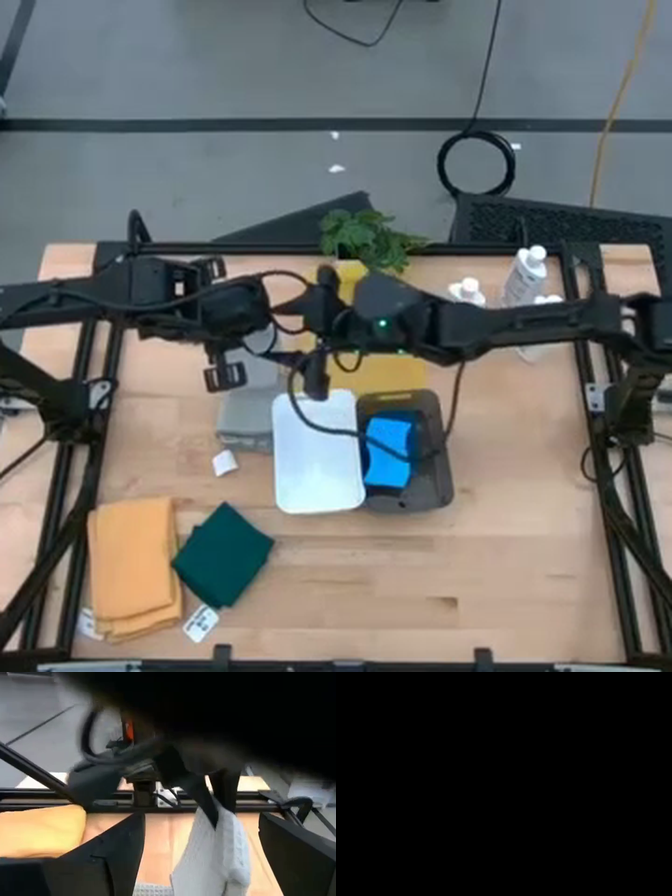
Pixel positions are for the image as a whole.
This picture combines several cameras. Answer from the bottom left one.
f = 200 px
Could you tell me the side and height adjustment to line the gripper up with the hanging cloth at [218, 849]? 1.3 cm right; 3.6 cm down
How far is the hanging cloth at [218, 849] beyond where the jaws currently end, along the gripper axis? 2.2 cm
